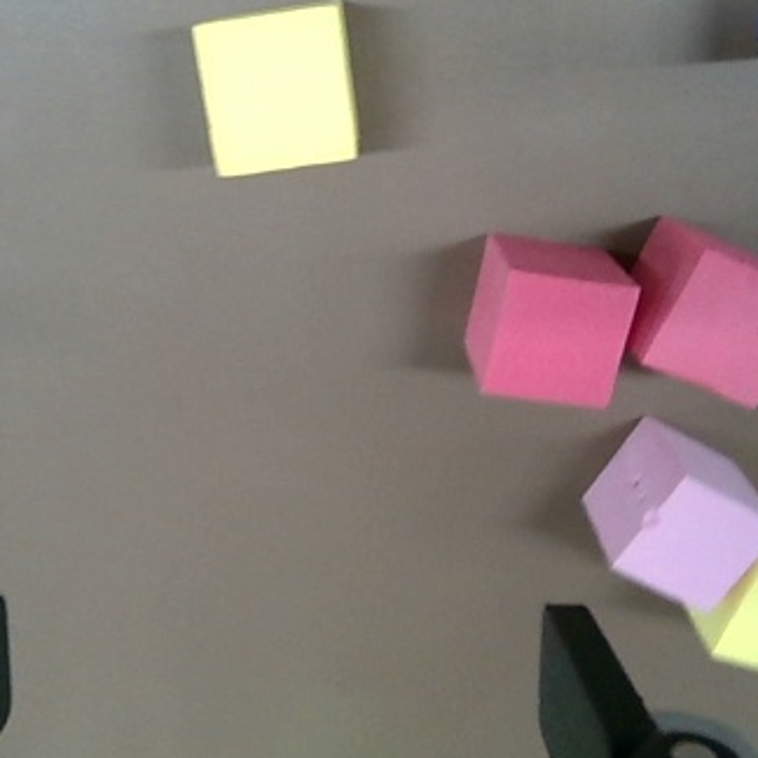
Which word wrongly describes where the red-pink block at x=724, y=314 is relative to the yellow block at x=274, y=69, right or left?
Left
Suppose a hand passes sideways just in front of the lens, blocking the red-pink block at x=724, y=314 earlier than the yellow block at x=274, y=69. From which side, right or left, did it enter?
Right
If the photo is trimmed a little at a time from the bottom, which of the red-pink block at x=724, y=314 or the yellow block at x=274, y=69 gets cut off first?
The red-pink block
